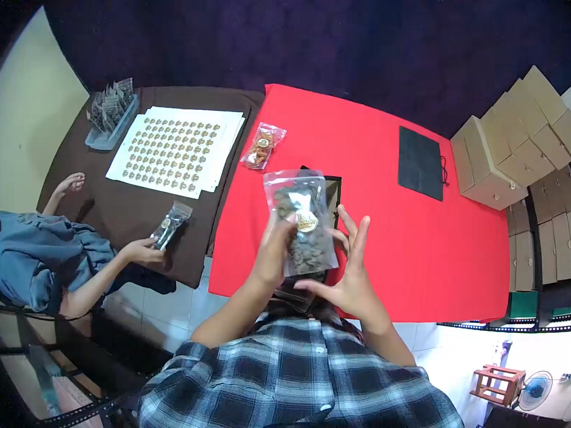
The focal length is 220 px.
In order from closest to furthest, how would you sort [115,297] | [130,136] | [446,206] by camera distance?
[446,206] < [130,136] < [115,297]

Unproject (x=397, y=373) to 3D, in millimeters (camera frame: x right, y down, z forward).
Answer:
(158, 235, 223)

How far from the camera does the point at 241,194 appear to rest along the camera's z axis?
653 millimetres

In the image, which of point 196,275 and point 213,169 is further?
point 213,169

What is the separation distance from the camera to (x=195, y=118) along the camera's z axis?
796 mm

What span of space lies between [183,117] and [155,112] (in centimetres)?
18.1

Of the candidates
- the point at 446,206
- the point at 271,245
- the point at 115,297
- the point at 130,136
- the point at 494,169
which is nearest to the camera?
the point at 271,245

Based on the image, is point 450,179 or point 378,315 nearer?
point 378,315

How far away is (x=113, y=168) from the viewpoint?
2.314 ft

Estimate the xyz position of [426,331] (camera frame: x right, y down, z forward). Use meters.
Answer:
(1.084, 0.926, 1.264)

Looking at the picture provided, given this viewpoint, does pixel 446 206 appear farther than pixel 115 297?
No

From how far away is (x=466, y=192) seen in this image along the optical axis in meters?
0.658

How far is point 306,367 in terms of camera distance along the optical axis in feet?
0.779

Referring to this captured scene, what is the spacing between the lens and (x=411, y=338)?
124.1 cm

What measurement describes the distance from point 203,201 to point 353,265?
1.886 ft

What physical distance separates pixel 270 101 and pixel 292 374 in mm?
846

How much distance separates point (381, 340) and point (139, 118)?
1176mm

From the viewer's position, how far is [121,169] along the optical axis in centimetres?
71.0

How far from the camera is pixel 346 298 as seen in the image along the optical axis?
0.288 meters

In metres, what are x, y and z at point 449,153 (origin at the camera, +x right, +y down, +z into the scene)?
(0.724, -0.277, 0.750)

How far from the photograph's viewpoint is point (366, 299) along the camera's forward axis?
292 mm

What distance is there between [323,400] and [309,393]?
0.020 metres

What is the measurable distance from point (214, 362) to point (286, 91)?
2.975 ft
